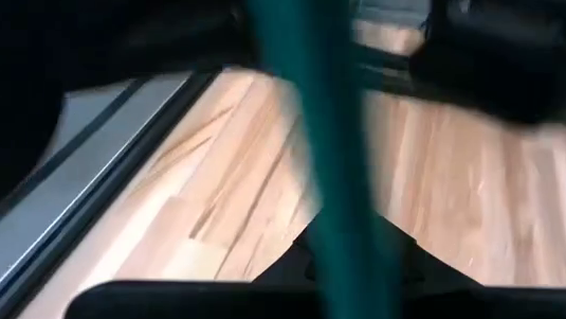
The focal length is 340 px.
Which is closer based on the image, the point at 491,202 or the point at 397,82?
the point at 491,202

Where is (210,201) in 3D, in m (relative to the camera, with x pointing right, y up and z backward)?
(-0.074, -0.043, -0.357)

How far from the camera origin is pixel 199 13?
8.1cm

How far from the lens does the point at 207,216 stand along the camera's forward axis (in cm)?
34.5

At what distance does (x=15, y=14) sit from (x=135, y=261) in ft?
0.961

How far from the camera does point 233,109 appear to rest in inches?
17.77

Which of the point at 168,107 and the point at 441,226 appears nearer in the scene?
the point at 441,226

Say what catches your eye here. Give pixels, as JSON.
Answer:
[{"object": "teal cord", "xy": [332, 248]}]

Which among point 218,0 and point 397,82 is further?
point 397,82

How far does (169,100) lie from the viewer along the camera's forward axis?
1.465 feet

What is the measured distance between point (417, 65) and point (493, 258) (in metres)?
0.292

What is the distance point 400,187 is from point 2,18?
337mm

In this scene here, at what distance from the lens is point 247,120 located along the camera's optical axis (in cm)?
43.5

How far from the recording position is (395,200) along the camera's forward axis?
338 mm

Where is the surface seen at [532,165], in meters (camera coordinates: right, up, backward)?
(0.269, -0.007, -0.351)

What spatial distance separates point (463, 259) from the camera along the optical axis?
29.3 centimetres

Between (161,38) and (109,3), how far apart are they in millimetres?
12

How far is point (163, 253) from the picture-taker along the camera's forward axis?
323mm
